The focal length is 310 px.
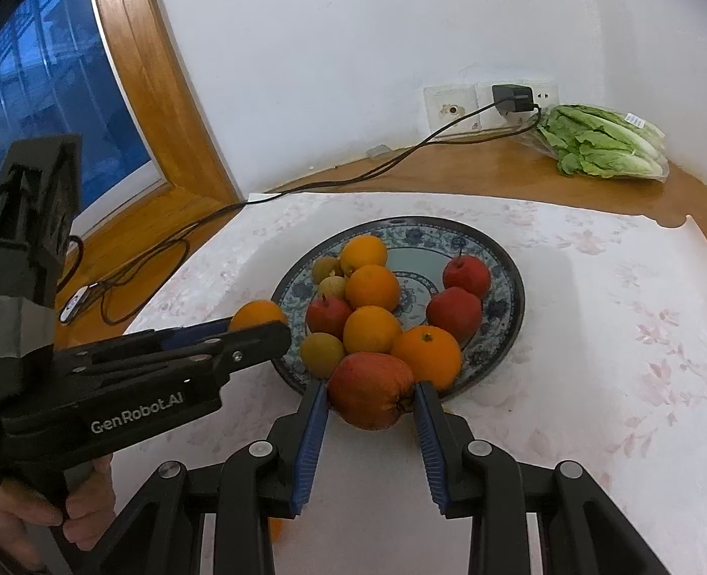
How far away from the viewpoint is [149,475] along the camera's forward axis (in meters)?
0.160

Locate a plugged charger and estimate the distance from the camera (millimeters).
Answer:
(512, 99), 354 millimeters

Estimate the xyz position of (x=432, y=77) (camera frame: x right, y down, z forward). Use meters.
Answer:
(0.116, -0.334, 0.398)

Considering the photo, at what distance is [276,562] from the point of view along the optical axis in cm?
11.0

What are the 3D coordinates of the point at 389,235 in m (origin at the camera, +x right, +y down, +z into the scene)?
(0.031, -0.044, 0.264)

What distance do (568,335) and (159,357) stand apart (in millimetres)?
217

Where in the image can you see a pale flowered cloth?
[650, 375]

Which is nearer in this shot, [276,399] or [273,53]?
[276,399]

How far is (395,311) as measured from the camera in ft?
0.685

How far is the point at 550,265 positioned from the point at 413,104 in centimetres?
35.7

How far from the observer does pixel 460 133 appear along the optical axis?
452 mm

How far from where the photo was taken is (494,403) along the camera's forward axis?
5.77 inches

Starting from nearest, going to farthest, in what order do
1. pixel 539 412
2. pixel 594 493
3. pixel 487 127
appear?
pixel 594 493
pixel 539 412
pixel 487 127

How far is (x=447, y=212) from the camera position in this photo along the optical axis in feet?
0.974

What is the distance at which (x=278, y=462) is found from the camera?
0.072m

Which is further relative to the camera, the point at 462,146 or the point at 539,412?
the point at 462,146

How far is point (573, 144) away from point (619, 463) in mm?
384

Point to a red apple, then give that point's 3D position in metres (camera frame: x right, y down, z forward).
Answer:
(372, 389), at (0.007, 0.036, 0.107)

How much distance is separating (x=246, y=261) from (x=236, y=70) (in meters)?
0.299

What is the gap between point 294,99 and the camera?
0.401 metres
